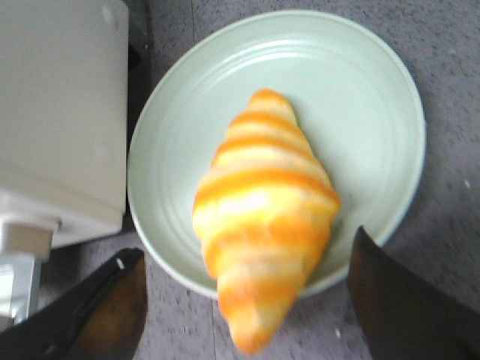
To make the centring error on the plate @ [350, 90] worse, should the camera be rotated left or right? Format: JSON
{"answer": "left"}
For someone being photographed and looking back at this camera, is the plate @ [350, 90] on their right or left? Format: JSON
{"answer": "left"}
